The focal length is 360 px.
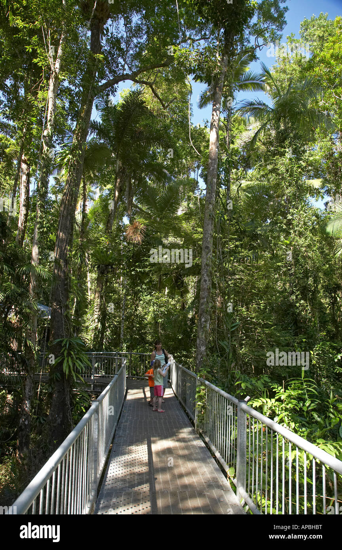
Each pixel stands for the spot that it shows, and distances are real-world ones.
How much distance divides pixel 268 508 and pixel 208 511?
2.27 feet

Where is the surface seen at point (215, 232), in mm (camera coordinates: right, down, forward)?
(1221, -1167, 9672)

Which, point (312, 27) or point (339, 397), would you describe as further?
point (312, 27)

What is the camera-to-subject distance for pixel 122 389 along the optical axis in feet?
31.0

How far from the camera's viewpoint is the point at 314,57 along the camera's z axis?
19.2 metres

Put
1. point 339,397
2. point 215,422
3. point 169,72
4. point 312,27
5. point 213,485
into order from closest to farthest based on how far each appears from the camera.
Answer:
1. point 213,485
2. point 215,422
3. point 339,397
4. point 169,72
5. point 312,27

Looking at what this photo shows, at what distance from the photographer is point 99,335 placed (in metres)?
16.0

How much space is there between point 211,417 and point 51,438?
5.07 metres

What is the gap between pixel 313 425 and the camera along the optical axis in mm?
5234

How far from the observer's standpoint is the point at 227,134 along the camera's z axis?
9.64 meters

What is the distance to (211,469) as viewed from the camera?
5008 mm

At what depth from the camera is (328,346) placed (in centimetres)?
1284

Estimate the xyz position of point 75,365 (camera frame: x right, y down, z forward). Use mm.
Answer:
(-2457, 2325, 9109)

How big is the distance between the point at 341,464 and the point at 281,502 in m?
2.62

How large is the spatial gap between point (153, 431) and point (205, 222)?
4.74 meters

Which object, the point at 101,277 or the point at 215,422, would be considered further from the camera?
the point at 101,277

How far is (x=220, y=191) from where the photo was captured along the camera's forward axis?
376 inches

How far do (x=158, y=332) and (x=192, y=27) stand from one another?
1359 centimetres

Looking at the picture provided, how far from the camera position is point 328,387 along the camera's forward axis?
1218cm

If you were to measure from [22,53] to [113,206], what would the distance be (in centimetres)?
664

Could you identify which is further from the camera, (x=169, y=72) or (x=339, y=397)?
(x=169, y=72)

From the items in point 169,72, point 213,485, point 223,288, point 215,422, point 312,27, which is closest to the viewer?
point 213,485

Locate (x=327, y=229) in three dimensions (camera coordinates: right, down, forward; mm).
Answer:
(6783, -1986, 15461)
